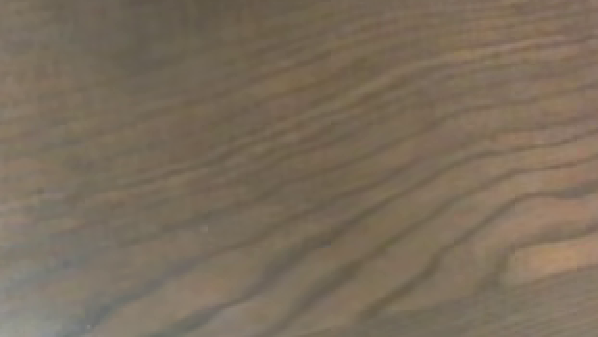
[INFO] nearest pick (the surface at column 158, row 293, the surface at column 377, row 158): surface at column 158, row 293
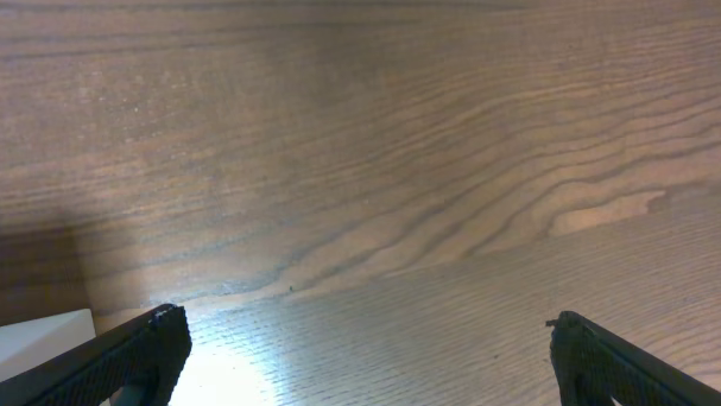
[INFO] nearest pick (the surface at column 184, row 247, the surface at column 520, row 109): surface at column 184, row 247
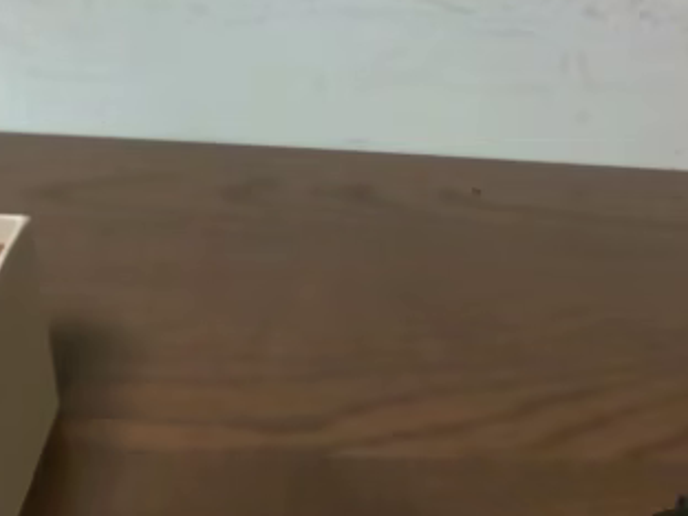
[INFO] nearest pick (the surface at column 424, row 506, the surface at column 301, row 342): surface at column 424, row 506
